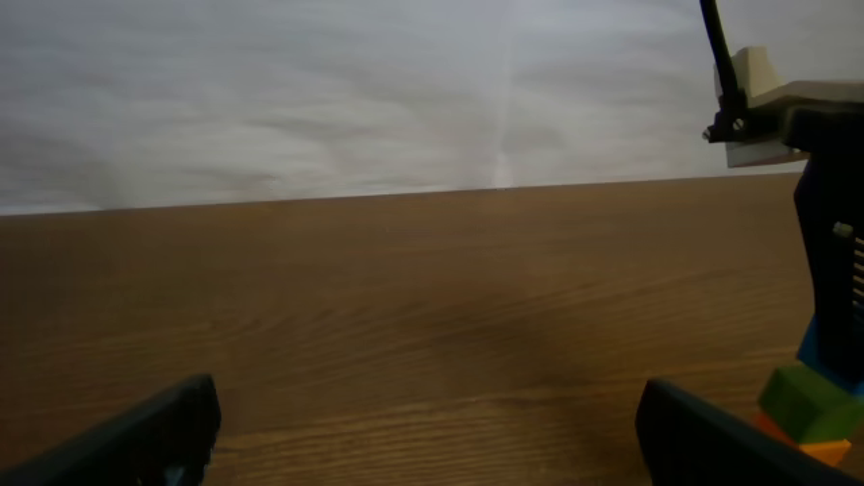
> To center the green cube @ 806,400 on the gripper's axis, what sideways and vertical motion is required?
right by 18.3 centimeters; down by 9.0 centimeters
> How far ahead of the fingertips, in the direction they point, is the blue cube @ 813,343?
10.8 centimeters
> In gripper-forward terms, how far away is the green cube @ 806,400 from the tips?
9.8 centimeters
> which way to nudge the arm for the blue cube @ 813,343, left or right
right
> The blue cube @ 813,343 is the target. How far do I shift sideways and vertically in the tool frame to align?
right by 18.3 centimeters; down by 6.3 centimeters
